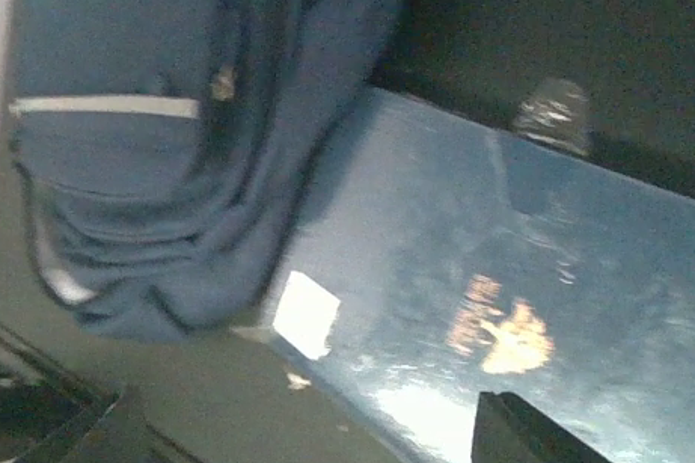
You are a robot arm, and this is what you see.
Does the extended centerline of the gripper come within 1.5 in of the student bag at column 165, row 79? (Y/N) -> N.
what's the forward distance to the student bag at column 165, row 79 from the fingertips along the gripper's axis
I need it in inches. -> 9.6 in.
